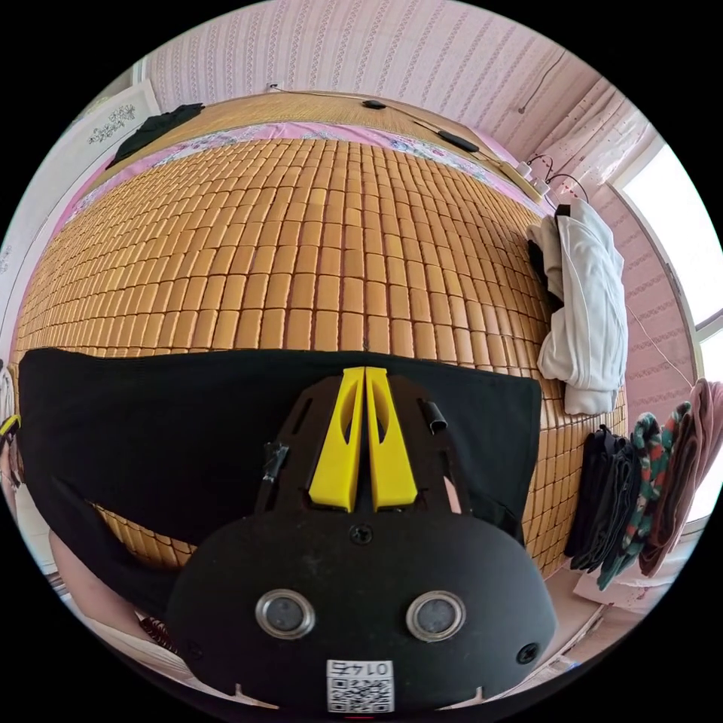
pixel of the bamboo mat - 316,249
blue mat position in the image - can't see any blue mat
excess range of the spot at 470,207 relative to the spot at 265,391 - 12.7 cm
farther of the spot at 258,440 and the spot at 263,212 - the spot at 263,212
